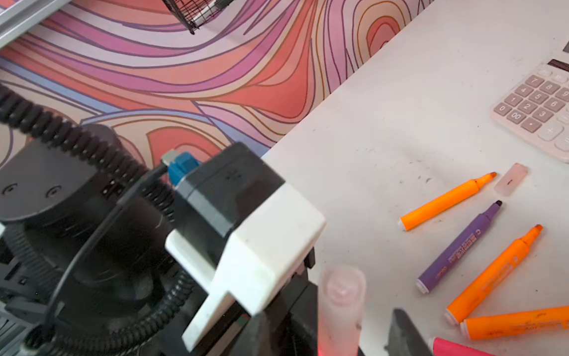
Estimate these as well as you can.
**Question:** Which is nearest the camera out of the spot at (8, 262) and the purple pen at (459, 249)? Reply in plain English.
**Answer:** The spot at (8, 262) sits closer.

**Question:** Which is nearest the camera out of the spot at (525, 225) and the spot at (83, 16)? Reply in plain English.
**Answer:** The spot at (525, 225) sits closer.

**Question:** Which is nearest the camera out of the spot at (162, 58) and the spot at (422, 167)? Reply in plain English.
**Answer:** The spot at (422, 167) sits closer.

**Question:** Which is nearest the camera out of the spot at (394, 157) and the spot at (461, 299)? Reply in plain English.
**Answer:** The spot at (461, 299) sits closer.

